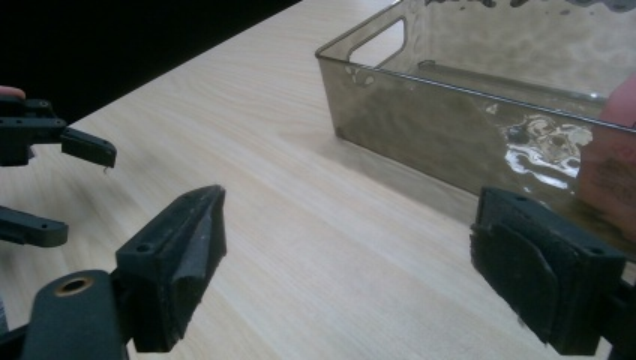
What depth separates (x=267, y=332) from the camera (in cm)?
18.2

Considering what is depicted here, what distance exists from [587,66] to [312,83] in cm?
24.6

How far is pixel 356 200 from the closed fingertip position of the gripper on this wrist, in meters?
0.124

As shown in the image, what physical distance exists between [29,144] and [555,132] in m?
0.343

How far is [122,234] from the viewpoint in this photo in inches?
10.22

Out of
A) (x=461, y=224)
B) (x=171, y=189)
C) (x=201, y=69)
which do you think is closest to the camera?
(x=461, y=224)

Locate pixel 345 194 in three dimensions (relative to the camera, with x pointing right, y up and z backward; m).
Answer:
(0.021, -0.010, -0.241)

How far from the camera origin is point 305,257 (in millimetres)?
211

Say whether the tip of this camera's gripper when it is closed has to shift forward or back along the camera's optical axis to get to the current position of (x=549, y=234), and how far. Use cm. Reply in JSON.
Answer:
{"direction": "back", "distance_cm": 4.3}

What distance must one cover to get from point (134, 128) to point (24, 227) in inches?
7.96

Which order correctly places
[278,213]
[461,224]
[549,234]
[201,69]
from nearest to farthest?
[549,234], [461,224], [278,213], [201,69]

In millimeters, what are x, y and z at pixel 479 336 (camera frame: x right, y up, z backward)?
(80, -77, -159)

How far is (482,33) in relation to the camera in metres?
0.294

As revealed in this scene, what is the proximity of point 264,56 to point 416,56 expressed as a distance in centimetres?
21.5

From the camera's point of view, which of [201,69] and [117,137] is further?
[201,69]

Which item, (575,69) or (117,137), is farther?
(117,137)

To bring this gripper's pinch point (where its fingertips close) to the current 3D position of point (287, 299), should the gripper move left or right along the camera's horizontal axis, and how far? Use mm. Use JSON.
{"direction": "left", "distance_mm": 27}

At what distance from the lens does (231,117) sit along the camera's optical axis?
1.150 ft

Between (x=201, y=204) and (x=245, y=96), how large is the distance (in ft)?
1.036

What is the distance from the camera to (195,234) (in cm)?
7.7

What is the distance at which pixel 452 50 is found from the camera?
32.2cm

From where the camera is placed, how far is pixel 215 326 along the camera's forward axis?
0.191 meters

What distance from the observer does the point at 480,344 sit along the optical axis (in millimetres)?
157

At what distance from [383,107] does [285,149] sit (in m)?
0.105

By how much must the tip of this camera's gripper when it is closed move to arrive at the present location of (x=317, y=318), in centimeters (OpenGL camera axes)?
(-0.9, -6.9, -7.0)

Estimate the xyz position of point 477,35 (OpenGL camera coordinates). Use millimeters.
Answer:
(148, 134, -297)

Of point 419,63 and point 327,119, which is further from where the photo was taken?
point 419,63
